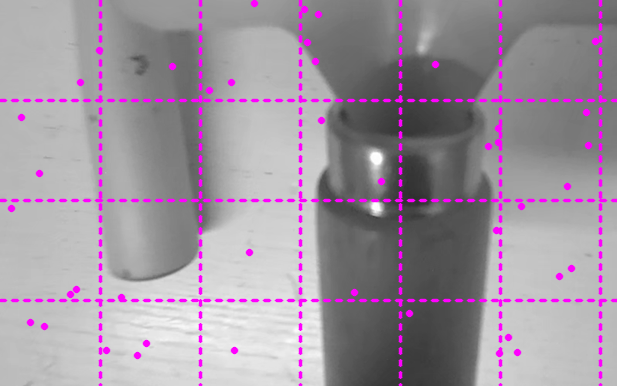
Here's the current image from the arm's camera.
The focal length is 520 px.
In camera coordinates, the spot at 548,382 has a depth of 0.158 meters.
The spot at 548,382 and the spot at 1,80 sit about 0.191 meters from each other.
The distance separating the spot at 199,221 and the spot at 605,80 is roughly 0.127 meters.
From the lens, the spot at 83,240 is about 0.184 meters away.
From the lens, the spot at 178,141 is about 0.146 meters away.
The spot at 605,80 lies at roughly 0.131 meters from the camera.
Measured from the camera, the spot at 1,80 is 0.176 meters away.
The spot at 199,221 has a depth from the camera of 0.172 meters.
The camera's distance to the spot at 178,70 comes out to 0.161 meters.
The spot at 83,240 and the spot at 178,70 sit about 0.063 meters from each other.
